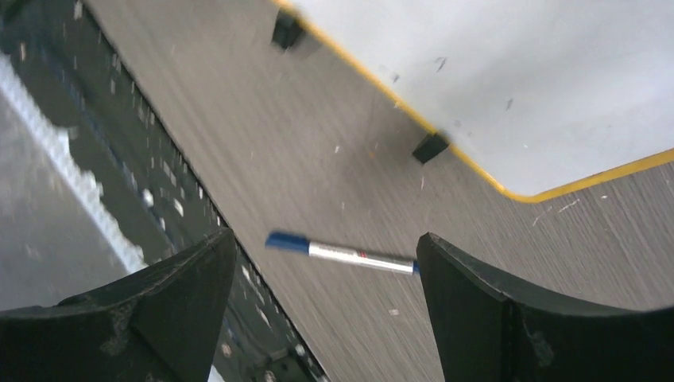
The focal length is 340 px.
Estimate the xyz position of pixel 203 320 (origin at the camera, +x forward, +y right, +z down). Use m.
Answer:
(0.112, -0.042, 0.041)

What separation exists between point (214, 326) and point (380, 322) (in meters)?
0.232

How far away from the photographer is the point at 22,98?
0.337 meters

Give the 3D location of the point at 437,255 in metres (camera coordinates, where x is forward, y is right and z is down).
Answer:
(0.120, 0.037, 0.021)

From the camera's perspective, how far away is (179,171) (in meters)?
0.327

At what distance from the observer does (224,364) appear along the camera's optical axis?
0.367 m

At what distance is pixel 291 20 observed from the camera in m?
0.253

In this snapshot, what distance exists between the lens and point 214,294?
0.122m

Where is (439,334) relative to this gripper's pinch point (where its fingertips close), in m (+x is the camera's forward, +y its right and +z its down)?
(-0.031, 0.040, 0.030)

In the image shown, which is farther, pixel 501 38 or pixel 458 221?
pixel 458 221

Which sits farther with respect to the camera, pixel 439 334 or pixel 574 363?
pixel 439 334

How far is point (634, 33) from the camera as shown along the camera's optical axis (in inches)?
5.25

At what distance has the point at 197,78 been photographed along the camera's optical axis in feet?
0.990

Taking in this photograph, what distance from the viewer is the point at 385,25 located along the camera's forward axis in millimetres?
209

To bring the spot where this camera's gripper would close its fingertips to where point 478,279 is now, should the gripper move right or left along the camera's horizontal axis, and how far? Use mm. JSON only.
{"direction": "right", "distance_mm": 42}

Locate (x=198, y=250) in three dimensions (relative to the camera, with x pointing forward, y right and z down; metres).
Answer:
(0.116, -0.045, 0.019)

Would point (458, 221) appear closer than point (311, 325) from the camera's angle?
Yes

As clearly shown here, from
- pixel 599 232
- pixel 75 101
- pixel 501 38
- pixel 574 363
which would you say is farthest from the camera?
pixel 75 101

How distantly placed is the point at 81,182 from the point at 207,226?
0.463 ft

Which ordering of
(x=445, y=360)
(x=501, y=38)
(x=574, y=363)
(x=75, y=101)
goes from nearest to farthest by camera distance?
(x=574, y=363)
(x=445, y=360)
(x=501, y=38)
(x=75, y=101)

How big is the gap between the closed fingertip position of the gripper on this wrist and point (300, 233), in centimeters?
17.2

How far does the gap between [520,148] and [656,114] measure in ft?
0.222

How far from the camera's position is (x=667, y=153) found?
0.521 ft

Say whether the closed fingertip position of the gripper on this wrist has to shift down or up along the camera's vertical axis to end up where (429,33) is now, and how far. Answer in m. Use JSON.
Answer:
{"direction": "up", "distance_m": 0.109}

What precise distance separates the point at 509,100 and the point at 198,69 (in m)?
0.249

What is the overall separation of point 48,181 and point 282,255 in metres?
0.260

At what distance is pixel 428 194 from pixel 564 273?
0.130 metres
